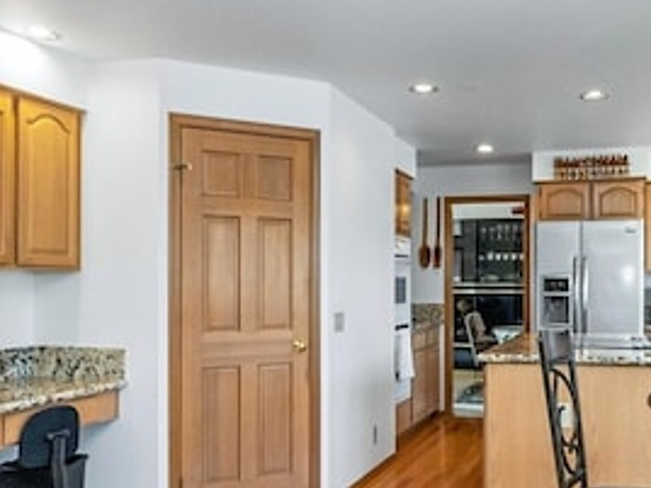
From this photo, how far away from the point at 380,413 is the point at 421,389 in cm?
147

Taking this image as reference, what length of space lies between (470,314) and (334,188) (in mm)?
2799

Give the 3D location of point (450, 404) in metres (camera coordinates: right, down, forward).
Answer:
(1.19, 1.52, 6.91)

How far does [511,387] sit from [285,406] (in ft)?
4.09

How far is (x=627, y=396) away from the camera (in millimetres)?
3281

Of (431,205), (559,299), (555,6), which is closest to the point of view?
(555,6)

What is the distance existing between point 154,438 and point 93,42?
6.14 ft

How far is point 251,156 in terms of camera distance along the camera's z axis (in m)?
4.05

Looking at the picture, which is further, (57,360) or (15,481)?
(57,360)

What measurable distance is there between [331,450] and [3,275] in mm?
1888

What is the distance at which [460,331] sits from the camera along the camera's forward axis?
6.91 metres

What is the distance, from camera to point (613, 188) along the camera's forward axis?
19.3 feet

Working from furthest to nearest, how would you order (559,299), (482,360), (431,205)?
1. (431,205)
2. (559,299)
3. (482,360)

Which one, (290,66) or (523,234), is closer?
(290,66)

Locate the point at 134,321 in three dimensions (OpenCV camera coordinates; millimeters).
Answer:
(-912, 390, 3819)

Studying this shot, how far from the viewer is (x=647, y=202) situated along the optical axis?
598cm

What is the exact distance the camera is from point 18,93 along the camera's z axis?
143 inches

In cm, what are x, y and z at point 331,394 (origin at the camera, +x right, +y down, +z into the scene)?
(5, 85, 418)

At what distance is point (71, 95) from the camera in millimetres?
3877

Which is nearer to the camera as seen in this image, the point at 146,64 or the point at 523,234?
the point at 146,64

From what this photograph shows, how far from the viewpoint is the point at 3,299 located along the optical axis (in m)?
3.89

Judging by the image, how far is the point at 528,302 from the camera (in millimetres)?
6531

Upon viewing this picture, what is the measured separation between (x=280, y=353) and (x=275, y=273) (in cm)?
43
